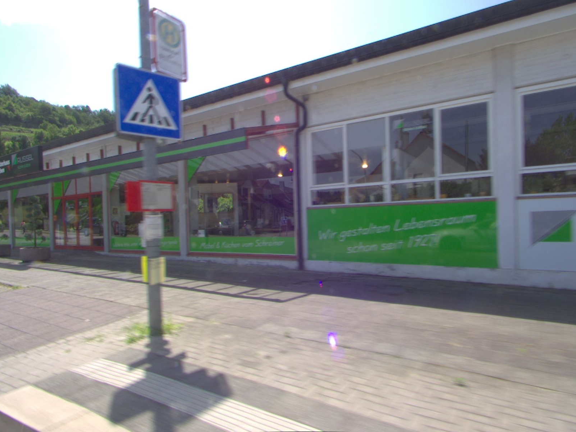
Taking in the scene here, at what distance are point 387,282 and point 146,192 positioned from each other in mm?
14378

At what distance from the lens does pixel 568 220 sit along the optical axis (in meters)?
5.82

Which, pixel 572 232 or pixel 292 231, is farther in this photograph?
pixel 292 231

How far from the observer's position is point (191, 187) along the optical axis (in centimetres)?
1153

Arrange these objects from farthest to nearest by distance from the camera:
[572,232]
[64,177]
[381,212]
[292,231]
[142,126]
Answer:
[64,177]
[292,231]
[381,212]
[572,232]
[142,126]

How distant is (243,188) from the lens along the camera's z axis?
16.0 meters

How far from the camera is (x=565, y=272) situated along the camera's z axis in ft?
19.2

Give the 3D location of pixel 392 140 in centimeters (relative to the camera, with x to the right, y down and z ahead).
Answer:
(240, -166, 801)

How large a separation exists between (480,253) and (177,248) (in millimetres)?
8917

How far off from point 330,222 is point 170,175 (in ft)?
20.4

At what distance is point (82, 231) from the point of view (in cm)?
1850

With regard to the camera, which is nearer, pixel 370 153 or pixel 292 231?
pixel 370 153

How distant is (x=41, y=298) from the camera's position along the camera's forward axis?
6468mm

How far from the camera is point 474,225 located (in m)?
6.67

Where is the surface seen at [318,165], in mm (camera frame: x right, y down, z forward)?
(916, -1430, 10485)

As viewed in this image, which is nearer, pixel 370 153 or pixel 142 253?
pixel 370 153

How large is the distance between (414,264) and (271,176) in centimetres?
660

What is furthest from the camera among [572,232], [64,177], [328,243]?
[64,177]

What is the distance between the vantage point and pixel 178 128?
4.40 metres

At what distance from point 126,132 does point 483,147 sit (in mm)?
13316

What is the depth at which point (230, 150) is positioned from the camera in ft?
24.4

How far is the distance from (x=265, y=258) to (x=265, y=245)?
0.32 meters

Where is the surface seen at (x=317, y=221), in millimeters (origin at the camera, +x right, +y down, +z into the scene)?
(729, 138, 8631)
